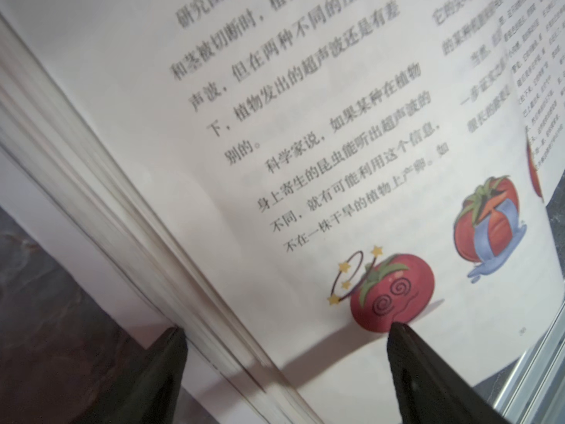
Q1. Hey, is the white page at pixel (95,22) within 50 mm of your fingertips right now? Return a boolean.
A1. false

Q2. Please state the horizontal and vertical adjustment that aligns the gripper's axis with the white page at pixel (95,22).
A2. left: 49 mm and up: 94 mm

